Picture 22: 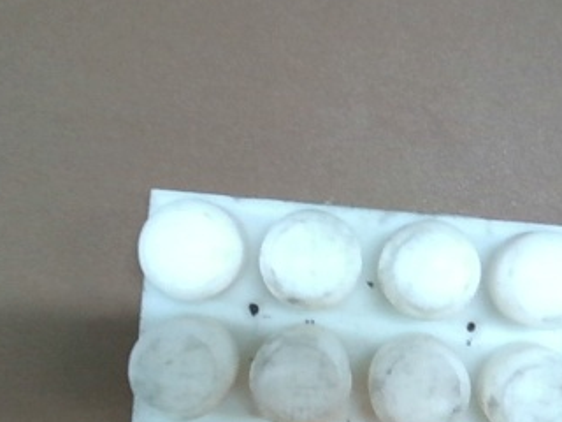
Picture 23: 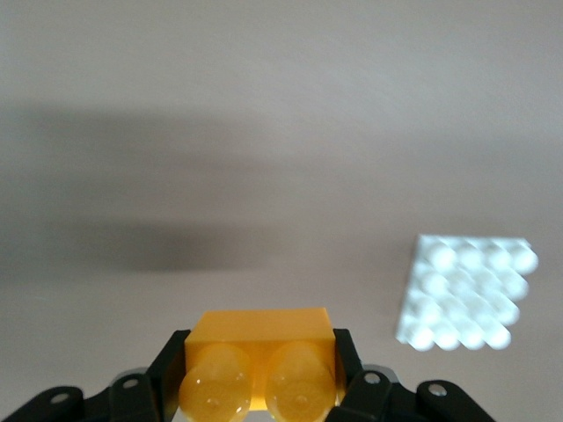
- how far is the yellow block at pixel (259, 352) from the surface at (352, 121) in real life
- 22.6 centimeters
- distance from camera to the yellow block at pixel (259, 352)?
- 13.9 centimeters
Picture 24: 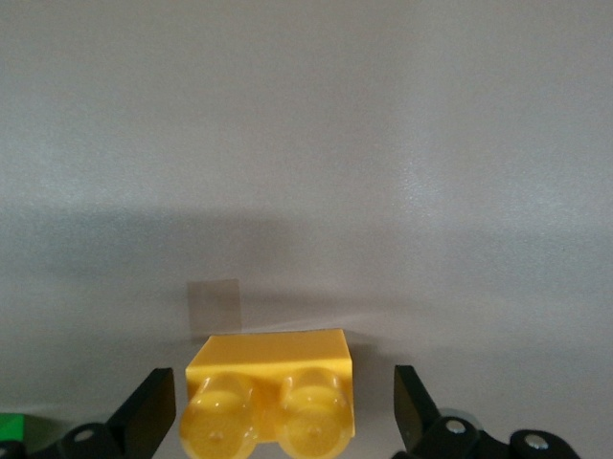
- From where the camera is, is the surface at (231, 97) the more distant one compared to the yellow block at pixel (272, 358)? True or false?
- true
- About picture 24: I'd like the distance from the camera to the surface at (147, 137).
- 17.0 centimeters
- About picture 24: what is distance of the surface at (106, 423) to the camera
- 11.2 centimeters
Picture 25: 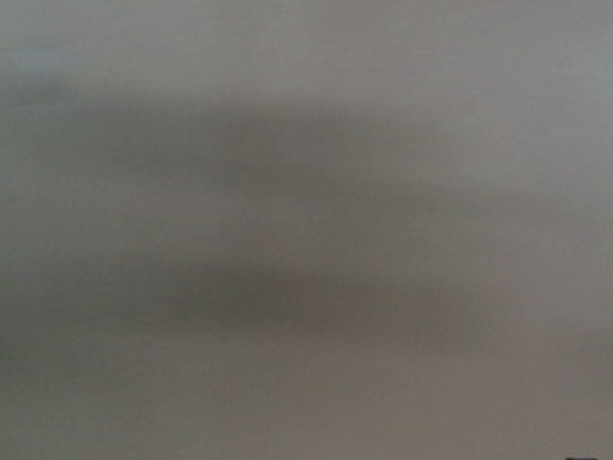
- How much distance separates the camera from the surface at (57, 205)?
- 37.3 centimeters
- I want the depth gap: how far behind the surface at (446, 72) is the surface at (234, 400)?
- 5.1 centimeters
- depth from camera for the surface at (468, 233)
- 34.1 centimeters
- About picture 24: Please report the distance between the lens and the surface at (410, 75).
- 17.3 centimeters
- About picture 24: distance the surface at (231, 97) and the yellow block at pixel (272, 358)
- 11.7 centimeters
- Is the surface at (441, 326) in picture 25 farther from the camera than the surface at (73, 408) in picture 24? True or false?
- true
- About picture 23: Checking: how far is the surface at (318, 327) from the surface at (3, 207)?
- 28.8 centimeters
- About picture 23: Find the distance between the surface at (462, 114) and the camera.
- 31.6 centimeters
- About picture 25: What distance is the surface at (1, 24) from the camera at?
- 36.1 centimeters
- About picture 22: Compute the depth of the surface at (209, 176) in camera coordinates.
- 20.3 centimeters
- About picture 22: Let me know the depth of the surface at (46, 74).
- 21.0 centimeters
